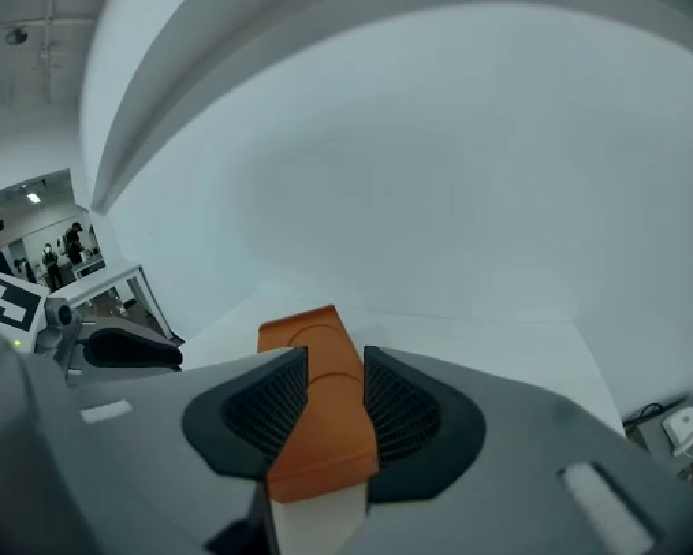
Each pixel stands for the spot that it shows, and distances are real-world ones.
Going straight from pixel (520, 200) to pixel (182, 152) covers 31.0 inches.
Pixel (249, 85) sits 10.7 inches from the camera.
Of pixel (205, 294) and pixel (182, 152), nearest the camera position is pixel (182, 152).
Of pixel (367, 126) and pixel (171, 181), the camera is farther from pixel (171, 181).
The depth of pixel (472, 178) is 9.3 inches.
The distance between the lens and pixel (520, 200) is 8.8 inches.
